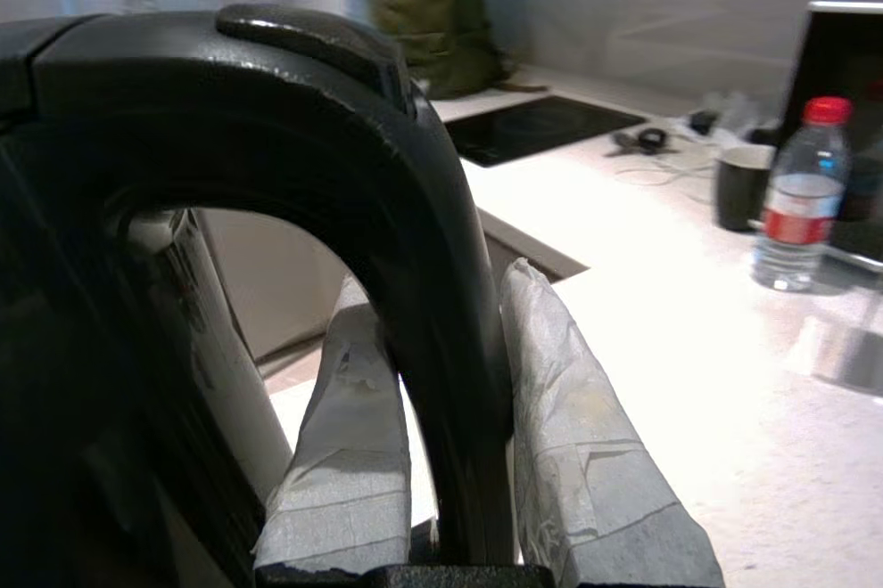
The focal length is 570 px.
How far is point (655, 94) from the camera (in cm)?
139.0
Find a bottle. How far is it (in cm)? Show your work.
Pixel: (812, 166)
Endpoints: (780, 290), (828, 97)
Span in pixels = sqrt((828 - 780)^2 + (290 - 97)^2) = 199 px
Physical span ≈ 21.9 cm
Distance = focal length * physical span / span in pixels = 570 * 21.9 / 199 = 62.7 cm
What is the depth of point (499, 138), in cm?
121.9
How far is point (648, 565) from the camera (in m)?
0.066
